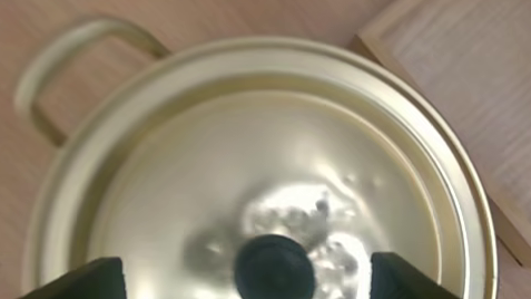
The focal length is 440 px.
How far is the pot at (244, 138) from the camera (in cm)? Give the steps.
Actual span ~ 16.8 cm
Opposite edges: (30, 232), (492, 232)
Span in pixels = 492 - 30 = 462 px
Distance = focal length * actual span / span in pixels = 440 * 16.8 / 462 = 16.0 cm
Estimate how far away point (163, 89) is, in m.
0.153
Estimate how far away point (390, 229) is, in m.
0.164
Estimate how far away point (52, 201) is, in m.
0.148
